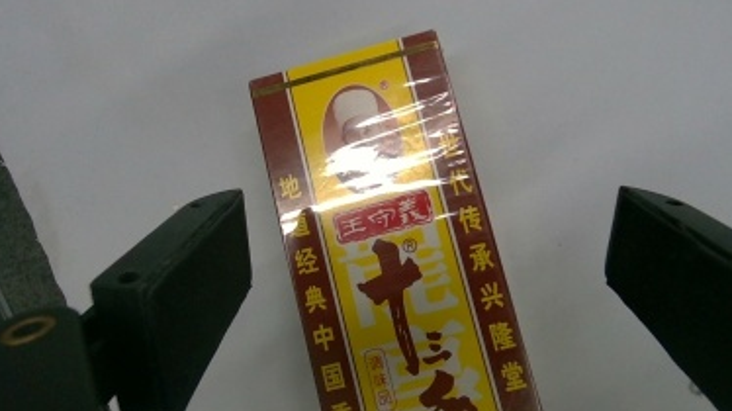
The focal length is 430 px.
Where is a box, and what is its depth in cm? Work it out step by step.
Pixel: (413, 335)
Opposite edges: (293, 274), (488, 222)
Size in pixels = √((488 − 293)² + (274 − 222)²) = 202 px
Actual size ≈ 5.6 cm
Distance = focal length × actual size / size in pixels = 430 × 5.6 / 202 = 11.9 cm
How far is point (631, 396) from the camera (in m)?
0.133
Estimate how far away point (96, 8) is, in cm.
16.1
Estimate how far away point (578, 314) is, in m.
0.137
